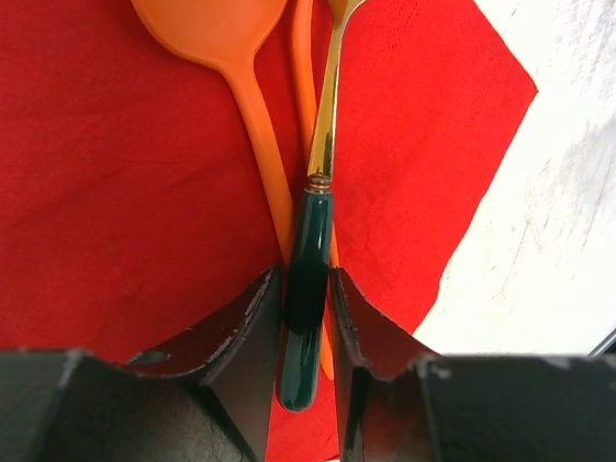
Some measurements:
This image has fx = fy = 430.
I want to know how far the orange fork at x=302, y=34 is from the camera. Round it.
Roughly 12 cm.
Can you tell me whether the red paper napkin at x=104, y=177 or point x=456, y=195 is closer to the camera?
The red paper napkin at x=104, y=177.
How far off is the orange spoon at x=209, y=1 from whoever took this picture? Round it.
Roughly 10 cm.
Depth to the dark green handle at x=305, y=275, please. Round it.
Roughly 14 cm.
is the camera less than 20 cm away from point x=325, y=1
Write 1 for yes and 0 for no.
1
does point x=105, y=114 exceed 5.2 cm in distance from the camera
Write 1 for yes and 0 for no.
1
